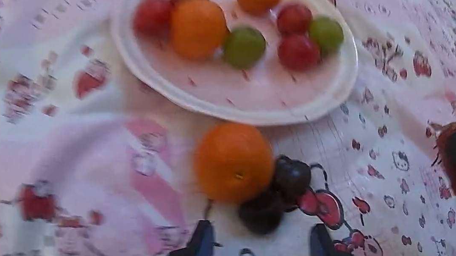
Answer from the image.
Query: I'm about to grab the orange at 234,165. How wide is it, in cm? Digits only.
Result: 4.1
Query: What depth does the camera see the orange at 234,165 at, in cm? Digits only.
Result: 12.4
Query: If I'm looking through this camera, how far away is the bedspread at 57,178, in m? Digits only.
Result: 0.111
